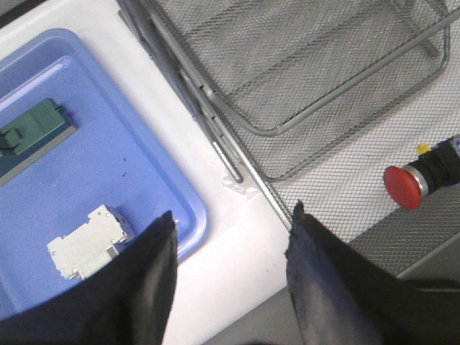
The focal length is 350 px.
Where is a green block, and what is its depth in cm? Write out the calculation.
Pixel: (42, 127)
Endpoints: (12, 121), (39, 157)
Size in the image = sqrt((39 - 12)**2 + (157 - 121)**2) = 45 px
Physical size ~ 5.1 cm
Depth = focal length * physical size / size in the image = 350 * 5.1 / 45 = 39.7 cm
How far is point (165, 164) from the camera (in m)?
0.396
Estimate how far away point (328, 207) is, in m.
0.403
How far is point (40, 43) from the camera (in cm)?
44.4
